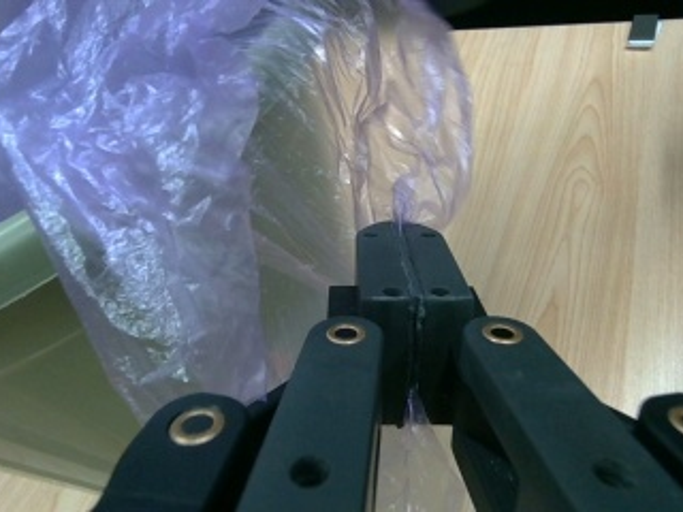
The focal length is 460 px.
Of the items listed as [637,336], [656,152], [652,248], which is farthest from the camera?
[656,152]

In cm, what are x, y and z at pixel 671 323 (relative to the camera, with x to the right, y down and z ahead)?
(17.4, 3.6, 23.6)

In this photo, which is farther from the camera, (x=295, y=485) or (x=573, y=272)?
(x=573, y=272)

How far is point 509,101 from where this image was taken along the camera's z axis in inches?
15.53

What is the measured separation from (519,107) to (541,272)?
0.17m

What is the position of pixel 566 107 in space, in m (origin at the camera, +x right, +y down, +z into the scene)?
(0.184, -0.121, 0.371)

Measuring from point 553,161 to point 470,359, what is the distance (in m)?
0.31

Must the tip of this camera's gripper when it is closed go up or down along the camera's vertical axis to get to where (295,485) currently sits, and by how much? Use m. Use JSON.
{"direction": "down", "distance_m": 0.017}

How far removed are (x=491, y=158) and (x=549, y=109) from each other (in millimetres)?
74

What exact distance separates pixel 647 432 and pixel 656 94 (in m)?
0.39

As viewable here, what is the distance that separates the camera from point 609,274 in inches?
10.38

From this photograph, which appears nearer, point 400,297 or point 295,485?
point 295,485

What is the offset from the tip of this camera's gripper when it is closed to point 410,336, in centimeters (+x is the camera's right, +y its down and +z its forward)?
(-0.1, 0.7, -2.9)

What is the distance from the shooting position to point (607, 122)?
346 millimetres

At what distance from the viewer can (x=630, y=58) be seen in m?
0.39

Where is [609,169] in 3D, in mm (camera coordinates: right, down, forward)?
(187, -60, 316)

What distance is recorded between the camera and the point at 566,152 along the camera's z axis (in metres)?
0.34

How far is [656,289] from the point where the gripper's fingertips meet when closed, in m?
0.21

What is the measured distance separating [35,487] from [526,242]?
32.9 cm

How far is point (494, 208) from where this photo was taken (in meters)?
0.32

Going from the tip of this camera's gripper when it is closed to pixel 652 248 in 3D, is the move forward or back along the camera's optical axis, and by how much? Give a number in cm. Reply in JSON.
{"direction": "forward", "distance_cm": 15.4}

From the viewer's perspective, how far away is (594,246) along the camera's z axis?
27.9 centimetres

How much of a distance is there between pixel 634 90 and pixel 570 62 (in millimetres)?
68

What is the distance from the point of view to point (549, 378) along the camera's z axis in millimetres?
64

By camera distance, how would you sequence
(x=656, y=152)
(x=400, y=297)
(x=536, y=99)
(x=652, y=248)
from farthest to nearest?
(x=536, y=99) > (x=656, y=152) > (x=652, y=248) > (x=400, y=297)

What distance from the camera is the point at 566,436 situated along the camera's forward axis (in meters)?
0.05
